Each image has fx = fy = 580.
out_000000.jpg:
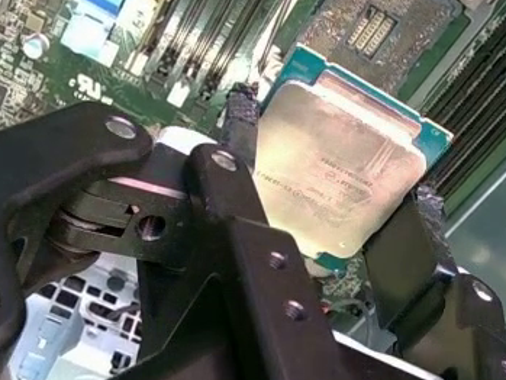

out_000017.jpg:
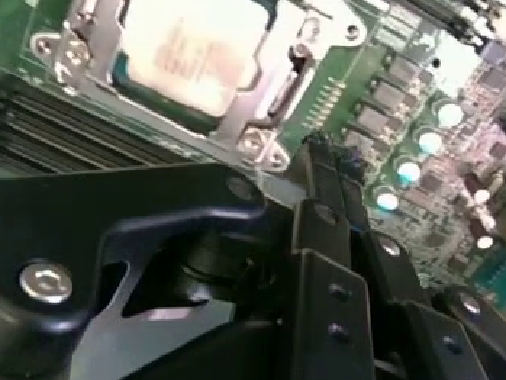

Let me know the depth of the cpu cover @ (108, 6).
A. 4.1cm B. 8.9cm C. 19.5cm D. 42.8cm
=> C. 19.5cm
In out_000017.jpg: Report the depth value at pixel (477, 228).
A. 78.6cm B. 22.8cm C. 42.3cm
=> B. 22.8cm
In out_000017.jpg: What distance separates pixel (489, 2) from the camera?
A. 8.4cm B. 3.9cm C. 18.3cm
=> C. 18.3cm
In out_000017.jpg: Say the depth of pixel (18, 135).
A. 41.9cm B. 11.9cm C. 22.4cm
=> C. 22.4cm
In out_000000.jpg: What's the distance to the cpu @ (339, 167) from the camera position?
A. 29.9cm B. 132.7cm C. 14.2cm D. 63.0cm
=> C. 14.2cm
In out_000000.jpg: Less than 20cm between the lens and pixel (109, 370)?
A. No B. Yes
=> A. No
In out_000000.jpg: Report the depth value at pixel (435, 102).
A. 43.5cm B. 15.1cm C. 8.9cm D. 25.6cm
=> D. 25.6cm
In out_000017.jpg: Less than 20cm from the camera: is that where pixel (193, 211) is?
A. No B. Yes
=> B. Yes
